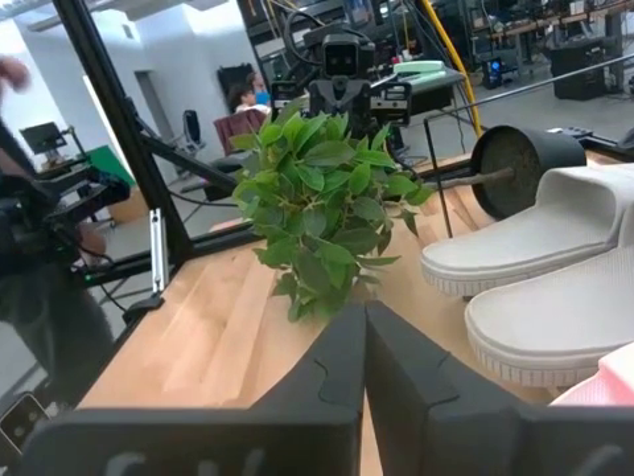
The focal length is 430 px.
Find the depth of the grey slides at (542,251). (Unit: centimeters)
32 cm
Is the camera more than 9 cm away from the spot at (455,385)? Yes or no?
No
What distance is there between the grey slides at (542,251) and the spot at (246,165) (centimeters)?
28 cm
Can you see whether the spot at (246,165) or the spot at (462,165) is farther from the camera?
The spot at (462,165)
